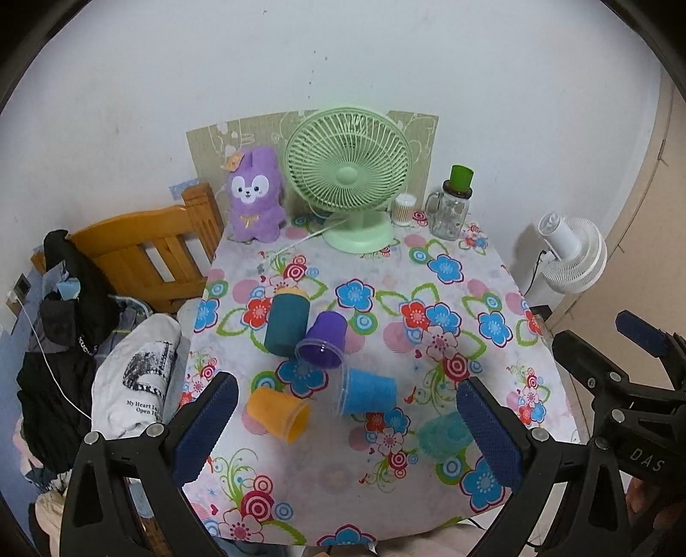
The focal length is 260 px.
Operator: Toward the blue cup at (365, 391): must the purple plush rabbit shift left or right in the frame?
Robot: right
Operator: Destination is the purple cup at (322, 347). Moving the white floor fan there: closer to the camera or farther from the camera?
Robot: closer
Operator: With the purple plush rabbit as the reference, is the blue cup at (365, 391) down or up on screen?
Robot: down
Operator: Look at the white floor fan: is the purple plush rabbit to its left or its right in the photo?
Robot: left
